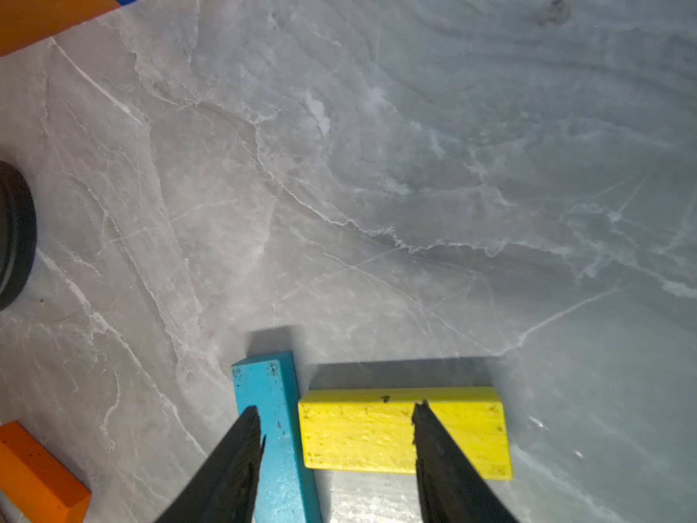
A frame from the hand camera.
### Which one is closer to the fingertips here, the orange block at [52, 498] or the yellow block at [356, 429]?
the yellow block

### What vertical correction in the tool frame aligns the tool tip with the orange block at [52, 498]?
down 12.7 cm

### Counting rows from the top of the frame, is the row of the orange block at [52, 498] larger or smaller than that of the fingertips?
larger

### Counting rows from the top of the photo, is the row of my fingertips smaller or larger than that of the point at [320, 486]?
smaller

